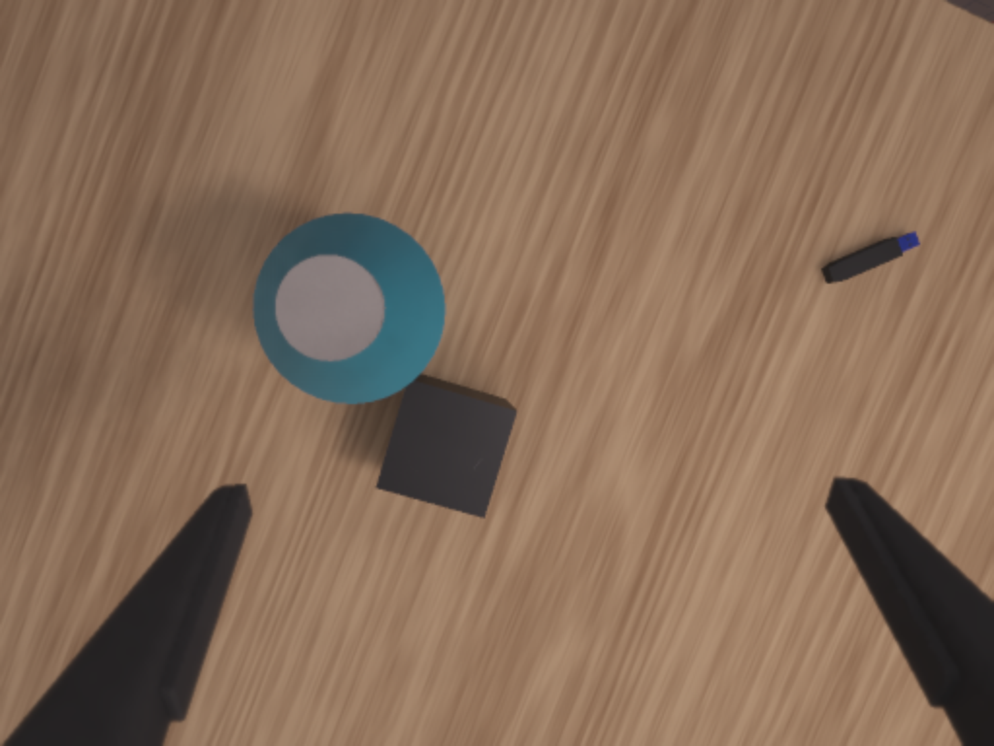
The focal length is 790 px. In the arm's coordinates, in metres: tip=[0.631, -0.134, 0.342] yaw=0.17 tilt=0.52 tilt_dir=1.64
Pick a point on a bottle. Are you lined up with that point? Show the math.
Bottle: pixel (348, 307)
Where the gripper would land: (461, 365)
Error right in the image ≈ -0.041 m
Error up in the image ≈ 0.029 m
Image right, in the arm's axes = (cos(yaw), sin(yaw)) = (cos(0.17), sin(0.17)) = (0.986, 0.169)
Image up, in the arm's axes = (-sin(yaw), cos(yaw)) = (-0.169, 0.986)
Move = error right * image right + error up * image up = -0.041 * (0.986, 0.169) + 0.029 * (-0.169, 0.986) = (-0.045, 0.022) m
Target = tip + move = (0.631, -0.134) + (-0.045, 0.022) = (0.586, -0.112) m
Distance to move = sqrt((-0.045)^2 + 0.022^2) = 0.050 m
Lined up (within 0.02 m)? 0.050 >= 0.02, so no
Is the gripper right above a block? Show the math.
Block: pixel (447, 445)
Where the gripper would land: (461, 365)
Error right in the image ≈ -0.010 m
Error up in the image ≈ -0.035 m
Image right, in the arm's axes = (cos(yaw), sin(yaw)) = (cos(0.17), sin(0.17)) = (0.986, 0.169)
Image up, in the arm's axes = (-sin(yaw), cos(yaw)) = (-0.169, 0.986)
Move = error right * image right + error up * image up = -0.010 * (0.986, 0.169) + (-0.035) * (-0.169, 0.986) = (-0.004, -0.036) m
Target = tip + move = (0.631, -0.134) + (-0.004, -0.036) = (0.627, -0.170) m
Distance to move = sqrt((-0.004)^2 + (-0.036)^2) = 0.036 m
Lined up (within 0.02 m)? 0.036 >= 0.02, so no
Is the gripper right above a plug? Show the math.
Plug: pixel (868, 257)
Where the gripper would land: (461, 365)
Error right in the image ≈ 0.222 m
Error up in the image ≈ 0.058 m
Image right, in the arm's axes = (cos(yaw), sin(yaw)) = (cos(0.17), sin(0.17)) = (0.986, 0.169)
Image up, in the arm's axes = (-sin(yaw), cos(yaw)) = (-0.169, 0.986)
Move = error right * image right + error up * image up = 0.222 * (0.986, 0.169) + 0.058 * (-0.169, 0.986) = (0.209, 0.095) m
Target = tip + move = (0.631, -0.134) + (0.209, 0.095) = (0.840, -0.039) m
Distance to move = sqrt(0.209^2 + 0.095^2) = 0.230 m
Lined up (within 0.02 m)? 0.230 >= 0.02, so no
